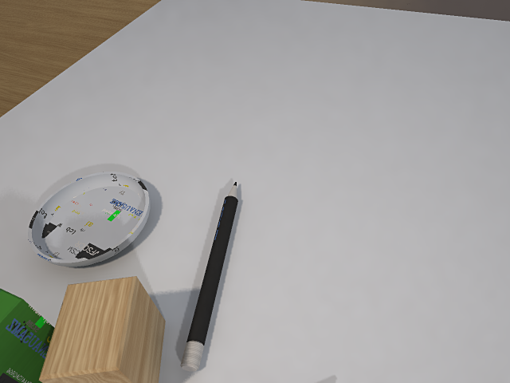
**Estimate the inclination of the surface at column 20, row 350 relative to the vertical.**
Approx. 0°.

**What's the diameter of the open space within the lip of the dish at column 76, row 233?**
Approx. 7.5 cm.

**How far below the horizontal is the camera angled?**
Approx. 46°.

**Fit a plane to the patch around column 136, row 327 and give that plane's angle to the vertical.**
Approx. 0°.

